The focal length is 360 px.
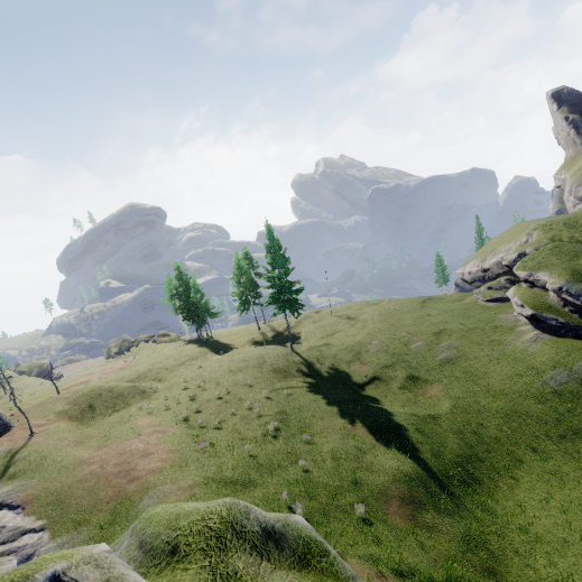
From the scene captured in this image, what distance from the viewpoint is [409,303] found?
5232cm

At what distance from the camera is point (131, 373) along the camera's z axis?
43.0 metres

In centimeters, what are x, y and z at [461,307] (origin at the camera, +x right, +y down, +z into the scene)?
(2088, 235, 4517)

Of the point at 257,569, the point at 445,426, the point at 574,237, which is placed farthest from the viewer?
the point at 574,237

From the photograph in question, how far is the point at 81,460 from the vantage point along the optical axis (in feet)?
73.8

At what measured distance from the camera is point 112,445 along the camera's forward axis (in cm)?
2423

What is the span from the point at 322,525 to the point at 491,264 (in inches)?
1820

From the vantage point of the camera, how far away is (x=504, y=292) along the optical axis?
4438cm

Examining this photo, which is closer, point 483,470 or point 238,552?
point 238,552

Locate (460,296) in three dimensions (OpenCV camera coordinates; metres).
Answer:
(23.10, 1.08, 50.40)

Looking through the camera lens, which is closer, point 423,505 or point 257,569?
point 257,569

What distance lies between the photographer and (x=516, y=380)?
2908 cm

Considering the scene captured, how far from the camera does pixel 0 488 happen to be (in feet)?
68.1

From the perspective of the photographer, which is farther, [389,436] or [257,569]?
[389,436]

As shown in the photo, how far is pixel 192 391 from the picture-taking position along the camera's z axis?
33860 mm

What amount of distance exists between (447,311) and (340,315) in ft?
52.5

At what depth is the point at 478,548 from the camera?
17.5 meters

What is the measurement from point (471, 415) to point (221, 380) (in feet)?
73.8

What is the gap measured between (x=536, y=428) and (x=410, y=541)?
13792mm

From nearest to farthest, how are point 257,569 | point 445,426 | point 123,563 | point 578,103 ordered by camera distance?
point 123,563 < point 257,569 < point 445,426 < point 578,103

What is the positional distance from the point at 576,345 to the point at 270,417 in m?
25.1

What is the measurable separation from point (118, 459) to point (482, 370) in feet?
97.6

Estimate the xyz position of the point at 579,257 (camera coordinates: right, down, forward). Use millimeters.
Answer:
(25760, -2795, 33663)
